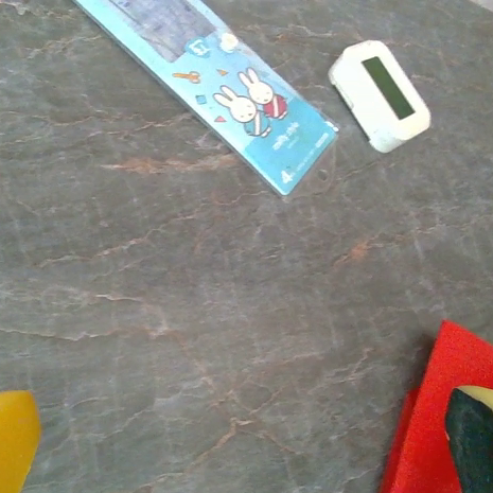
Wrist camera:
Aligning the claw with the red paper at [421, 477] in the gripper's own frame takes 11.4 cm right and 16.4 cm down.
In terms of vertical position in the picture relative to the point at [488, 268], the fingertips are further down.
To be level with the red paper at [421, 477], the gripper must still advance 10.4 cm.
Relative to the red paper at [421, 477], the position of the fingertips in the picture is higher.
